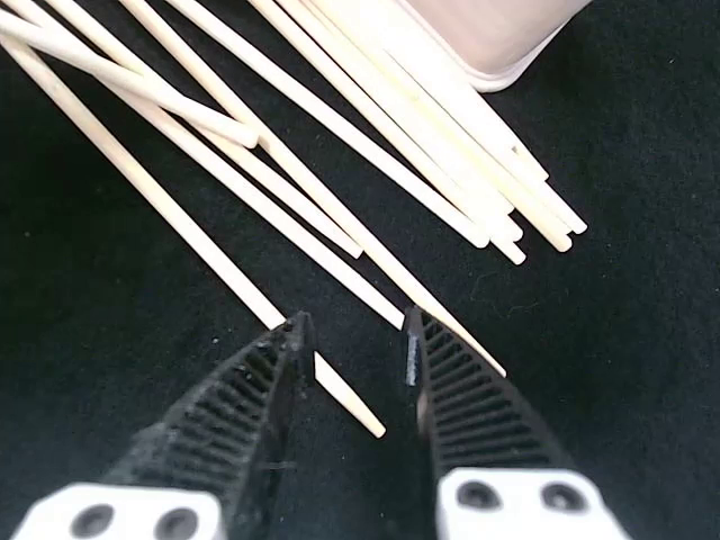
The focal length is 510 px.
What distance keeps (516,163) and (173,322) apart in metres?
0.127

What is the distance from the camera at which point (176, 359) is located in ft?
0.503

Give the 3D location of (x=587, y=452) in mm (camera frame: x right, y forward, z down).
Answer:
(81, 177, 66)

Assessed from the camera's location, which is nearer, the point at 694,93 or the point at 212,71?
the point at 212,71

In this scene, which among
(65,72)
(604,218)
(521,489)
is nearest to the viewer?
(521,489)

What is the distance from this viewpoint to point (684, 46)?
0.680ft

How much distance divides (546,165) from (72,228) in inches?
6.27

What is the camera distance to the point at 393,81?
6.89 inches

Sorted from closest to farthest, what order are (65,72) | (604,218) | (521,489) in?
(521,489), (65,72), (604,218)

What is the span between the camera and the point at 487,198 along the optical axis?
178 millimetres

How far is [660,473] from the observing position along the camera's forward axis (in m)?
0.182

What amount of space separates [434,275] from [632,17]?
0.135 metres

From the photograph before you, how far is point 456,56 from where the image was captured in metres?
0.177

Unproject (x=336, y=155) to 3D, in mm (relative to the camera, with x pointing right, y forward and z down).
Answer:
(-6, 171, -36)

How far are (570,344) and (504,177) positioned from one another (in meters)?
0.064

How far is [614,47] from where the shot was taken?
0.656 feet

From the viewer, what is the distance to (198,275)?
15.8 cm

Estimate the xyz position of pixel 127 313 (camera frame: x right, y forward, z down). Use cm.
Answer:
(-6.7, 15.2, 1.5)

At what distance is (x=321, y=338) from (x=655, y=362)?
12.3cm

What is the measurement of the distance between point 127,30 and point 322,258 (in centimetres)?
9.4

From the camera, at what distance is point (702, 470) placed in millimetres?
186

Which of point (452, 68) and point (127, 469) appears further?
point (452, 68)

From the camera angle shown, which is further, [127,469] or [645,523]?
[645,523]
